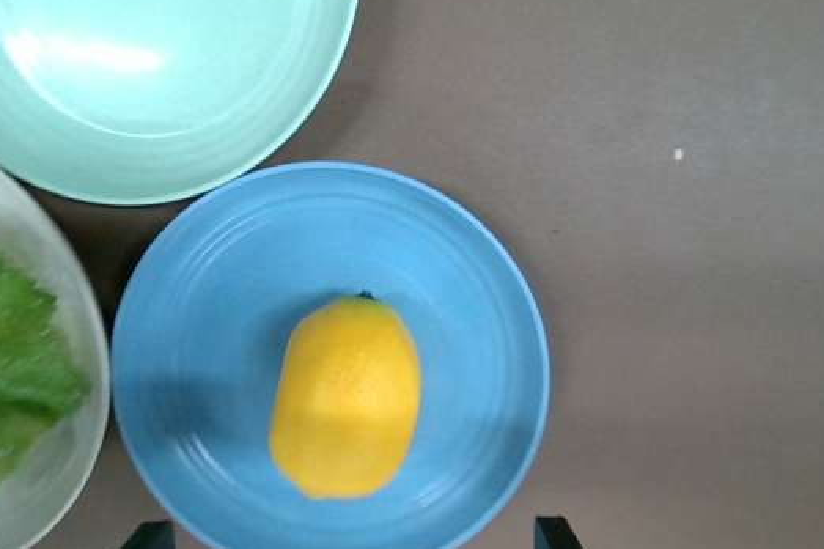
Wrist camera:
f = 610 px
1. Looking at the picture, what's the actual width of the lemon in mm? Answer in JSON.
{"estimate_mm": 58}
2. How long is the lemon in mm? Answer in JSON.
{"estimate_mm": 83}
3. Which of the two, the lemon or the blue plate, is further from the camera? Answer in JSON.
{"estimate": "blue plate"}
